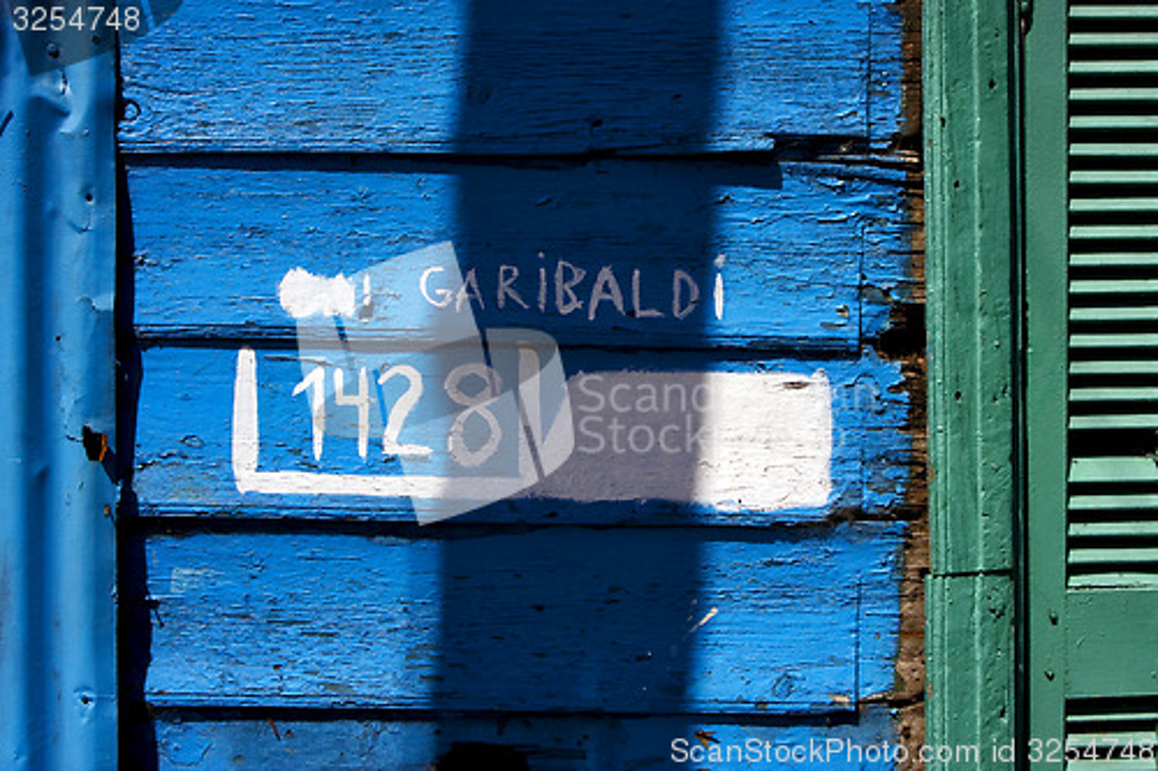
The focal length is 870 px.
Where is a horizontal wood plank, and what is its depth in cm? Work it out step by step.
Position in the image: (531, 244)
Edges: (135, 237), (906, 258)
Size in the image = √((906 − 135)² + (258 − 237)²) = 771 px
True size ≈ 64.0 cm
Distance from the camera = focal length × true size / size in the image = 870 × 64.0 / 771 = 72.2 cm
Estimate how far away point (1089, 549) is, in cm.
71.2
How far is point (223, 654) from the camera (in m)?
0.726
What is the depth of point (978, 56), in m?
0.709
